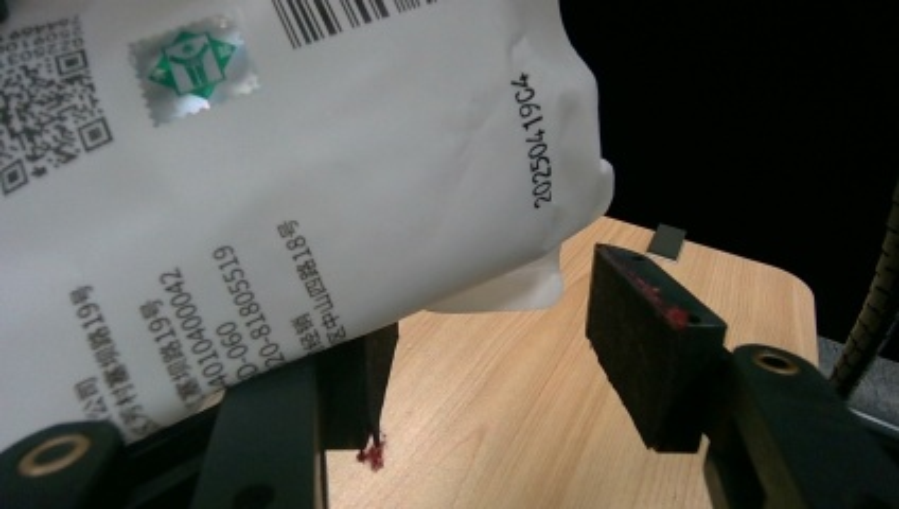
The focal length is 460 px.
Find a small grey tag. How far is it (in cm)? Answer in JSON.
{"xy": [191, 64], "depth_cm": 5.1}
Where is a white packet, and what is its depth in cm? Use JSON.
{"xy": [283, 183], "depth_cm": 5.2}
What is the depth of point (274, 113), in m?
0.052
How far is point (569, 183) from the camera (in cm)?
6.3
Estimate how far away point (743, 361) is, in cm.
6.4
